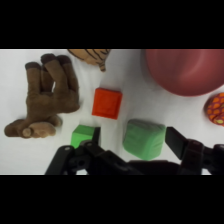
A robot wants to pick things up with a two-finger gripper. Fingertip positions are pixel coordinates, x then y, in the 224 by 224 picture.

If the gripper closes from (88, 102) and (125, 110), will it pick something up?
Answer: Yes

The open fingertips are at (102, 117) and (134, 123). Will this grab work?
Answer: No

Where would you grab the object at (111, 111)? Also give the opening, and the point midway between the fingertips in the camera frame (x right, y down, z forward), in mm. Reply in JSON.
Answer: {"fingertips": [[90, 99], [124, 105]], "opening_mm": 78, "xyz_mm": [-11, -26, 277]}

